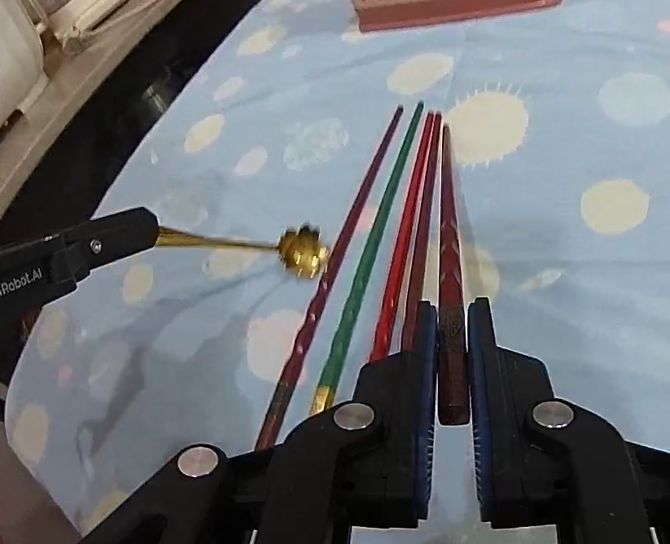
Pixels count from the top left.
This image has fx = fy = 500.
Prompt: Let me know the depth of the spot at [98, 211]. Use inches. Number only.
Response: 18.0

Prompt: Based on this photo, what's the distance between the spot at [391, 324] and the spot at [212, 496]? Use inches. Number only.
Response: 7.4

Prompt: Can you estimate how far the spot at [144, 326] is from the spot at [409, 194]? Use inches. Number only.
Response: 7.9

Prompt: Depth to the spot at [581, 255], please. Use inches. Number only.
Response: 8.6

